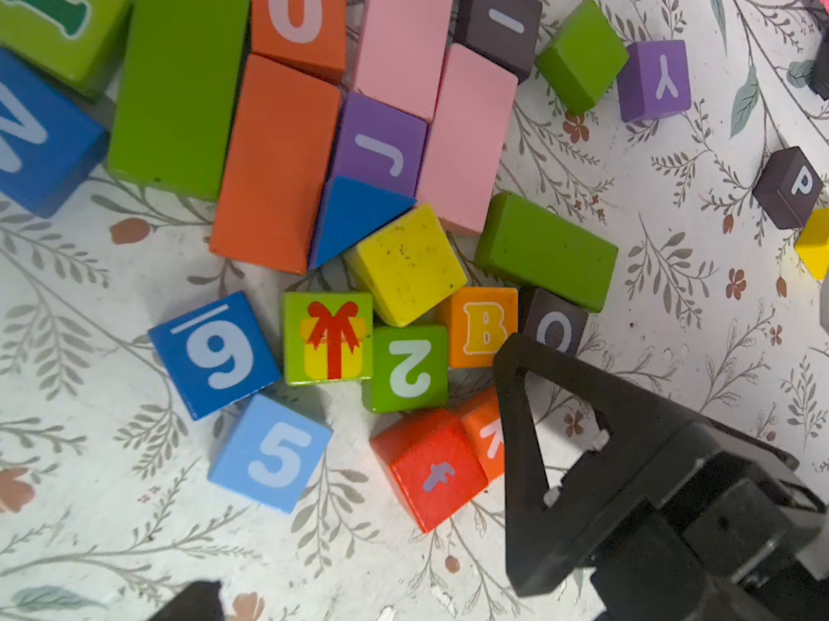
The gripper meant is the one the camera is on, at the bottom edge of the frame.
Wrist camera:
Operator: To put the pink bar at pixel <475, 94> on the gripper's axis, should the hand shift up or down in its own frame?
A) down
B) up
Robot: B) up
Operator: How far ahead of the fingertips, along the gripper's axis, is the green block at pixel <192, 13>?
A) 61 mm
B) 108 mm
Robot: B) 108 mm
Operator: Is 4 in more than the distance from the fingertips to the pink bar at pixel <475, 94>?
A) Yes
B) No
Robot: B) No
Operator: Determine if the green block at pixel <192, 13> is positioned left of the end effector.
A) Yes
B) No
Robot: A) Yes
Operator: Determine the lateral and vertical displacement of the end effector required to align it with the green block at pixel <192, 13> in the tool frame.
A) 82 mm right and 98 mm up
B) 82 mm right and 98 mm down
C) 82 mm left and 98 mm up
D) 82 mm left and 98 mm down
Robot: C) 82 mm left and 98 mm up
